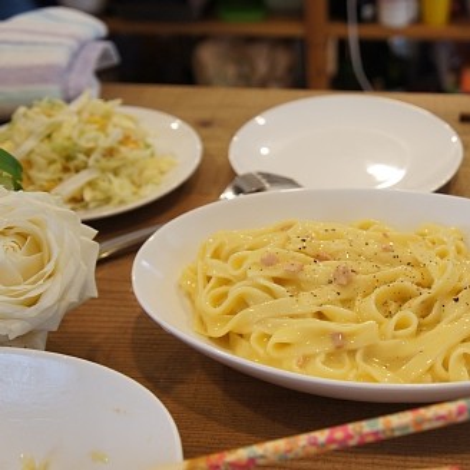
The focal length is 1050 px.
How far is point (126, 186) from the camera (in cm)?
67.5
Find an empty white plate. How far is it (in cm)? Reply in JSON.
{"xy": [350, 144], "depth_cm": 75.7}
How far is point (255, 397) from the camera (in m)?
0.547
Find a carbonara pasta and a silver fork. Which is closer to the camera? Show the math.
Carbonara pasta: pixel (356, 301), depth ≈ 56.6 cm
Silver fork: pixel (227, 194), depth ≈ 67.5 cm
Compare the depths: 56.6 < 67.5
Closer: carbonara pasta
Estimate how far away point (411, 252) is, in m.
0.593
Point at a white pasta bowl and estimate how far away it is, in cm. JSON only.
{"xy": [399, 211], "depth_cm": 62.6}
